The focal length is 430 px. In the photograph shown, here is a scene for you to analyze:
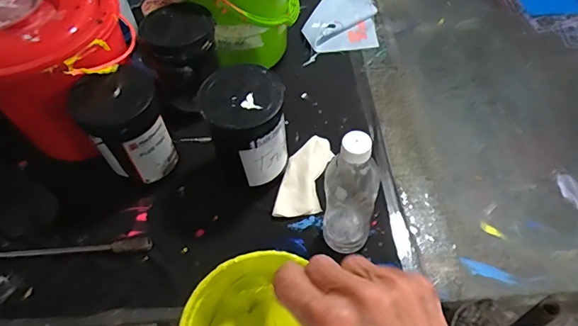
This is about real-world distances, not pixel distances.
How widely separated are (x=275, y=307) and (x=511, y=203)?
1.309ft

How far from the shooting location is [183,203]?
2.042 ft

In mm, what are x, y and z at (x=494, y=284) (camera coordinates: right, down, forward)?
(257, 152, 534)

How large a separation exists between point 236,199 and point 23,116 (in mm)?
360

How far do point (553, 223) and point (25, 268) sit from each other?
2.348 feet

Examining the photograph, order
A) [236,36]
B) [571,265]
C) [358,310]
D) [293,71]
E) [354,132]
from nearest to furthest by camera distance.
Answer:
[358,310], [354,132], [571,265], [236,36], [293,71]

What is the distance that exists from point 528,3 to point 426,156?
0.414m

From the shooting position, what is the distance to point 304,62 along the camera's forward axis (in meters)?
0.753

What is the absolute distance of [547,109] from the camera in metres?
0.668

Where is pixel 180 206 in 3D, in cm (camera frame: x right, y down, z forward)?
(-15.6, 6.3, 61.9)

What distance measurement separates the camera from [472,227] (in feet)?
1.884

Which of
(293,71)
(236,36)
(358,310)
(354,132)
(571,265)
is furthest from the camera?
(293,71)

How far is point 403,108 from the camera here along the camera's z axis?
0.694 metres

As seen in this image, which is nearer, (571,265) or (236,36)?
(571,265)

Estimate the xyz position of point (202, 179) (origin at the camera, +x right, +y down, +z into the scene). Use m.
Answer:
(-0.129, 0.025, 0.642)

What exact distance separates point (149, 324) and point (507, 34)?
0.748 m

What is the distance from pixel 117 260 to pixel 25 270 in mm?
130

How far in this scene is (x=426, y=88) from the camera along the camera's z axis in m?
0.717

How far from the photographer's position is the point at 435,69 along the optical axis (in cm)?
73.7

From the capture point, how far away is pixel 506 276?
53.7 centimetres

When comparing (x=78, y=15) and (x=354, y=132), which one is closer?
(x=354, y=132)

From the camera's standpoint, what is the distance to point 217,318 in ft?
1.211

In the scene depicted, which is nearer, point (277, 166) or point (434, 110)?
point (277, 166)
